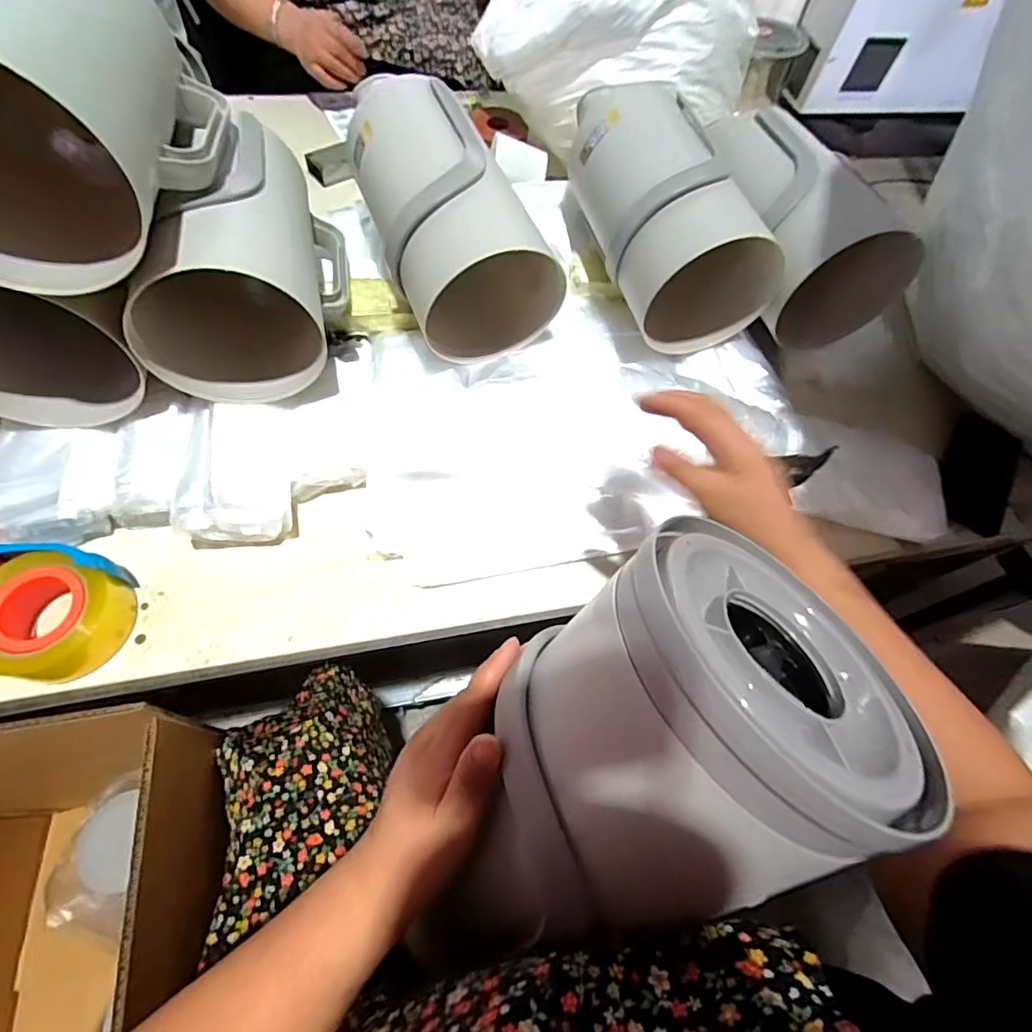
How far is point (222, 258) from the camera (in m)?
0.457
